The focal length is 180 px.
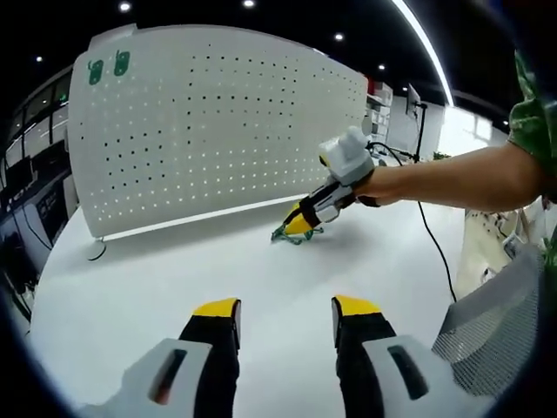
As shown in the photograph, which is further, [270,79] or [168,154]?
[270,79]

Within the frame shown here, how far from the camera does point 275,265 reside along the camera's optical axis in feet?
0.84

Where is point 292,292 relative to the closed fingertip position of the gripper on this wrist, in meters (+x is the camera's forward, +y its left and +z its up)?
(0.093, -0.015, -0.049)

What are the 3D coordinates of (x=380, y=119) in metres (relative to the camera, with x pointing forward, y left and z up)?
(3.472, -2.296, 2.193)

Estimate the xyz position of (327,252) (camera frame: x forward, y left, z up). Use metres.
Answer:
(0.291, -0.073, -0.064)

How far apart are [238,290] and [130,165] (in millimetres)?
266

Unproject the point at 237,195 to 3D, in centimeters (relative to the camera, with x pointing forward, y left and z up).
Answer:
(36.7, 9.4, 3.6)

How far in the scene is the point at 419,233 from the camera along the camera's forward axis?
1.169 feet

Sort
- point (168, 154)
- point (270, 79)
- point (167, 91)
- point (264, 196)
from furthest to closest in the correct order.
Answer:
1. point (264, 196)
2. point (270, 79)
3. point (168, 154)
4. point (167, 91)

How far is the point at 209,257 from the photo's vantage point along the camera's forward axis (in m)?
0.26

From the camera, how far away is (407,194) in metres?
0.23

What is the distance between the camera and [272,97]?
0.30m

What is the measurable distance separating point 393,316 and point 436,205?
2.040 ft

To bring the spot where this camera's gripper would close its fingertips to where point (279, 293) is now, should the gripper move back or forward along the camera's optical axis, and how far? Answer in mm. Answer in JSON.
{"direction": "forward", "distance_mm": 90}

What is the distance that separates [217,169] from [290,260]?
8.20 inches

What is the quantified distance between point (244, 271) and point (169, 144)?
23.6cm

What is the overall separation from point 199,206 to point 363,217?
1.187 ft

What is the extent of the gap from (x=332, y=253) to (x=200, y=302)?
0.686 feet

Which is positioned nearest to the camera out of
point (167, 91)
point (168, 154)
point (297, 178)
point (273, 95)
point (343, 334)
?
point (343, 334)

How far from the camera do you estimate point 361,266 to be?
263 mm

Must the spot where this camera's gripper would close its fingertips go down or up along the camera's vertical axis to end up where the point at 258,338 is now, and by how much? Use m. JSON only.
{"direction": "down", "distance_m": 0.078}

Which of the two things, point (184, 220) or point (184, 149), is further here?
point (184, 220)

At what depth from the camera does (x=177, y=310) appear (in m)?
0.17

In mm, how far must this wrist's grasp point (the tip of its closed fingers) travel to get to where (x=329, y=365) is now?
111

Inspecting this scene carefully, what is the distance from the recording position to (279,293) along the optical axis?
0.21m

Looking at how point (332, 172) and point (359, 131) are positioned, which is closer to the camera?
point (359, 131)

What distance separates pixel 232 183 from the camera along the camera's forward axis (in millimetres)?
350
